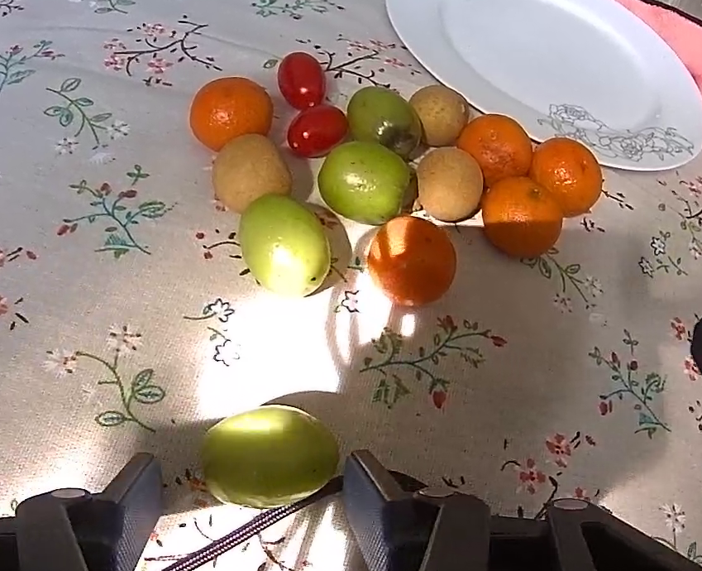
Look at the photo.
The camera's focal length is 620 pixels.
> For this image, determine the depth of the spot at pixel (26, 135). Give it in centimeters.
21.9 centimeters.
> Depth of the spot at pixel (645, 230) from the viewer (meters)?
0.271 meters.
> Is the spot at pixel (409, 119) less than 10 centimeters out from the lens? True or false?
False.
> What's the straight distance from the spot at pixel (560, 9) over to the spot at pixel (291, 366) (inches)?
12.7 inches.
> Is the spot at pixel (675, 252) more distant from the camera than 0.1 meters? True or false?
True.
